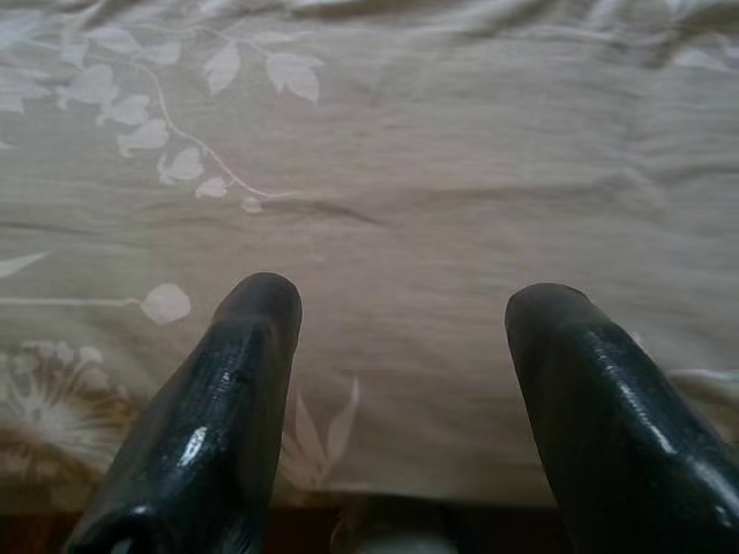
Say whether point (43, 478) is located less than 10 cm from the camera that shot this. Write 1 for yes and 0 for no.
0
How far into the scene is point (595, 365), counting from the camera?
6.7 cm from the camera.
Please tell me the depth of point (461, 189) as seen from the camera.
23.4 cm, roughly.
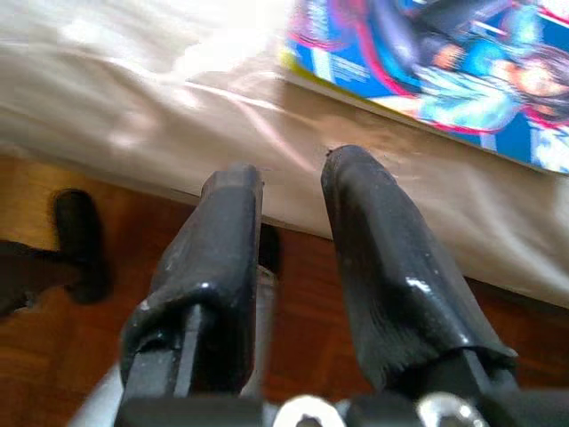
Say whether point (428, 374) is located less than 12 cm from the camera that shot this. Write 1 for yes and 0 for no.
1
How far into the scene is point (352, 44), counting from the camera?
20.3 cm from the camera.
Please tell me the depth of point (93, 110) as seen from the camera.
22.8 cm, roughly.
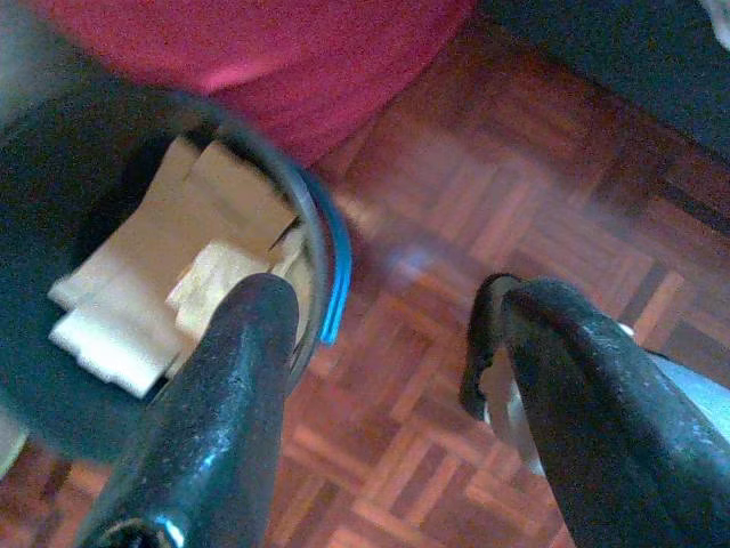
Say whether point (611, 138) is located less than 30 cm from the camera that shot this. Write 1 for yes and 0 for no.
0
How far into the scene is point (678, 244), counting from the camera?
61.1 cm from the camera.
Please tell me the depth of point (615, 86) as seen from the camera.
58.7 cm, roughly.
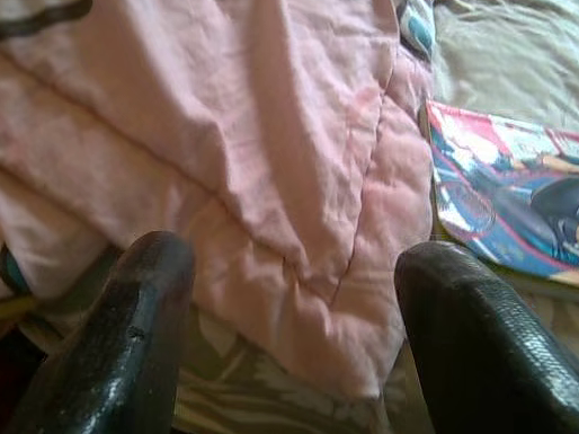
Say whether point (520, 365) is located less than 10 cm from the camera that shot this. Write 1 for yes and 0 for no.
1
How far into the scene is point (419, 256), counting from the camera?
9.6 cm from the camera.
Please tell me the depth of point (303, 368) as seen from the camera.
24.3 cm, roughly.
